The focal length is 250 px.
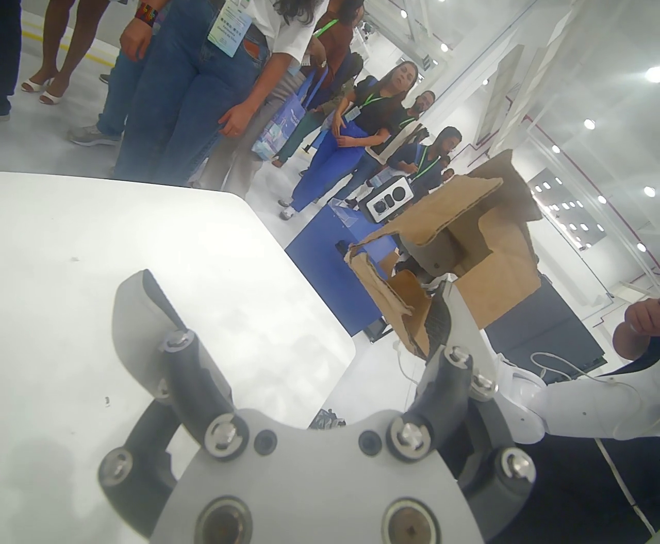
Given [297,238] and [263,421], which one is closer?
[263,421]

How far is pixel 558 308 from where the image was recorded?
3.55 m

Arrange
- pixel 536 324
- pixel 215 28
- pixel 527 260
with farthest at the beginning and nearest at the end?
pixel 536 324, pixel 215 28, pixel 527 260

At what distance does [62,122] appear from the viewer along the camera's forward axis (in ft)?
4.13

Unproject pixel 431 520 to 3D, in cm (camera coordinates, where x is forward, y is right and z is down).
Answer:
(4.2, 2.0, 4.6)

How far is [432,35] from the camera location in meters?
4.63

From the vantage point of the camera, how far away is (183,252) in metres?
0.48

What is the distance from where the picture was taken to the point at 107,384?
277 mm

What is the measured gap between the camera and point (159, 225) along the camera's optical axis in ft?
1.58

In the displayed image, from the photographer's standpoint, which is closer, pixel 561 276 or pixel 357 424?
pixel 357 424

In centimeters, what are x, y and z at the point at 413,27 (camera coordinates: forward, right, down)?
(454.1, 182.5, -482.4)

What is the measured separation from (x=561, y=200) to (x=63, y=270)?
7.46 m

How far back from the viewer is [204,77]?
860mm

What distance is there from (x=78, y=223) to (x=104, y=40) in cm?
299.4

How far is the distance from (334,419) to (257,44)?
5.159ft

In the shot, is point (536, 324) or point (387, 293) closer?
point (387, 293)

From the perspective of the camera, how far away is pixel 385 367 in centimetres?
201.7

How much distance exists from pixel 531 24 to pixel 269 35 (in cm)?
547.8

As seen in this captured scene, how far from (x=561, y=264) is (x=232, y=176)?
256.49 inches

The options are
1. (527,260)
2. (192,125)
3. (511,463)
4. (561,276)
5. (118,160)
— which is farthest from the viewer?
(561,276)

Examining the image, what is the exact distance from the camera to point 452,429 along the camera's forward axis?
0.208 feet

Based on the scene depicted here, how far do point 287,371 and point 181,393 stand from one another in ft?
1.45

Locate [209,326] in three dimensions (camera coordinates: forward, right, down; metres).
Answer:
(0.421, -0.193, 0.095)
